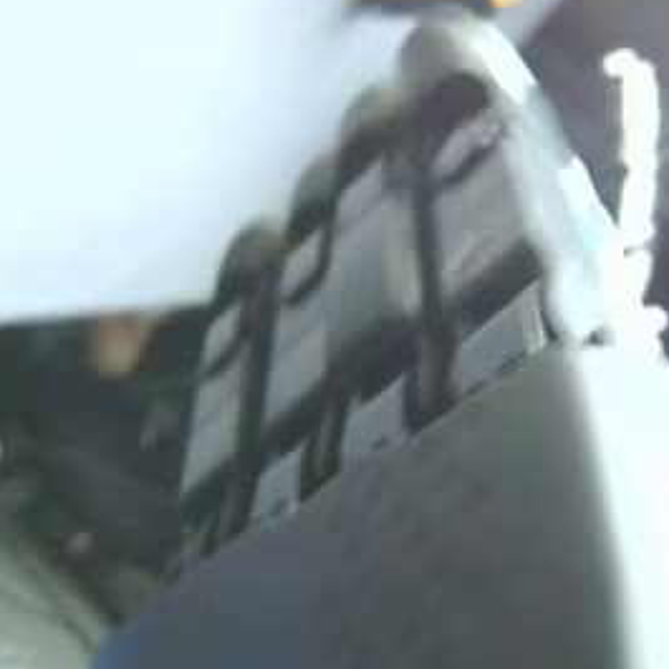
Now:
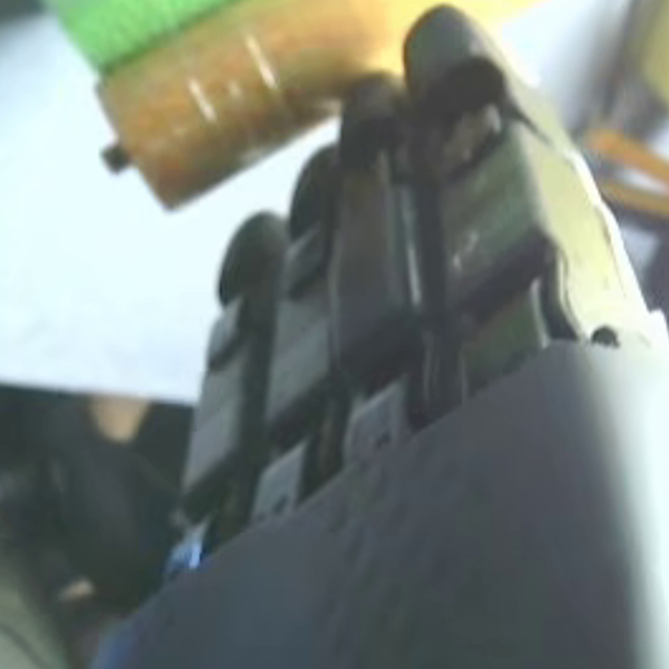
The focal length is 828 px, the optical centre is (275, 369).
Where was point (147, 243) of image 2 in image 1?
out of view
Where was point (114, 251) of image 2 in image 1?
out of view
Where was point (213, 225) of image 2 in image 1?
out of view
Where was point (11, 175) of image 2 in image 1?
out of view
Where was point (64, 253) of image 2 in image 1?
out of view
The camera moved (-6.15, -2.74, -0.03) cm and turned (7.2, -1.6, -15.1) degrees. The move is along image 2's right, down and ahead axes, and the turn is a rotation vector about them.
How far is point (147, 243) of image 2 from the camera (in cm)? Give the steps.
Same point in image 1: out of view, so can't triangulate
Depth by eye ~ 33.8 cm
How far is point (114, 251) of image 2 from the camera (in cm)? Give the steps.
Same point in image 1: out of view, so can't triangulate
Depth by eye ~ 33.0 cm
